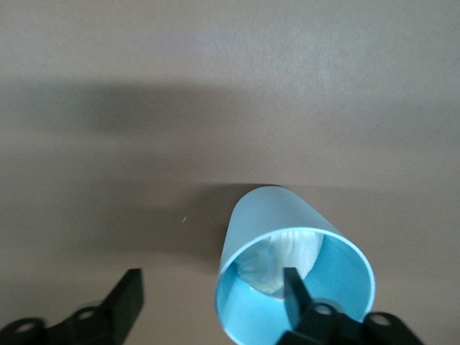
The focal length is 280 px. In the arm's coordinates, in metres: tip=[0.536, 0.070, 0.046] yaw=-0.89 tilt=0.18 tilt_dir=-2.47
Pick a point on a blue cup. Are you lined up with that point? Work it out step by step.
Blue cup: pixel (253, 318)
Spot straight below the gripper: (213, 274)
Offset right in the picture ≈ 0.023 m
Offset up in the picture ≈ -0.022 m
Picture right, in the arm's axes = (cos(yaw), sin(yaw)) = (cos(-0.89), sin(-0.89)) = (0.629, -0.777)
Picture up, in the arm's axes = (-sin(yaw), cos(yaw)) = (0.777, 0.629)
Move = offset right × picture right + offset up × picture up = 0.023 × (0.629, -0.777) + (-0.022) × (0.777, 0.629) = (-0.003, -0.032) m
Goal = tip + move = (0.536, 0.070) + (-0.003, -0.032) = (0.533, 0.038) m
Distance to move = √((-0.003)² + (-0.032)²) = 0.032 m
Lined up (within 0.02 m)? 0.032 ≥ 0.02, so no
